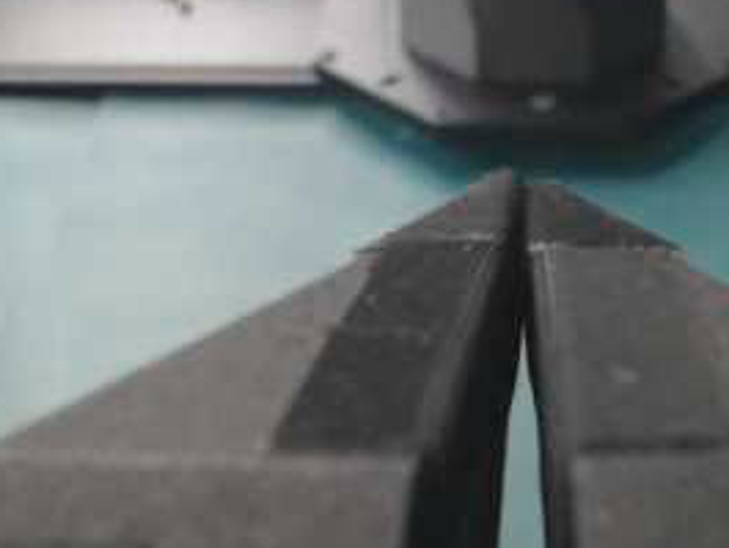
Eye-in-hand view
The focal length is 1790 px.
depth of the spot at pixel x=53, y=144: 0.790m
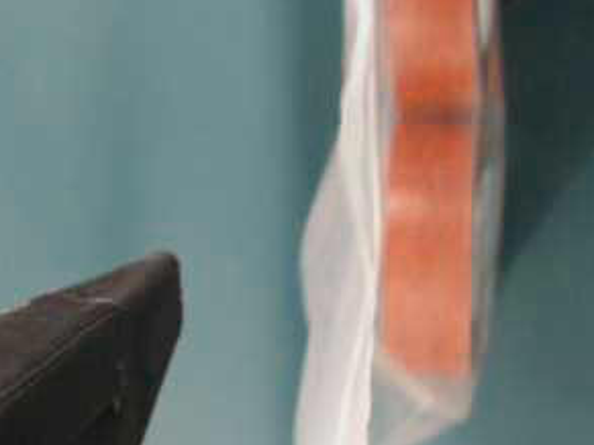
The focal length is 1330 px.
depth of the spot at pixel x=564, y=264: 0.396m
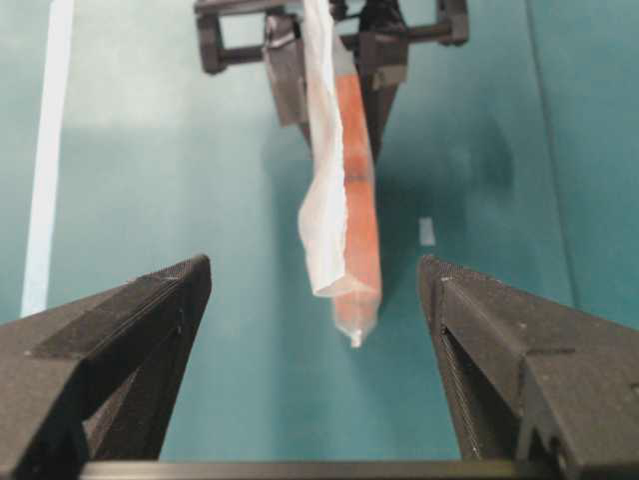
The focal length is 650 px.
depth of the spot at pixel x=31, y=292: 0.430m
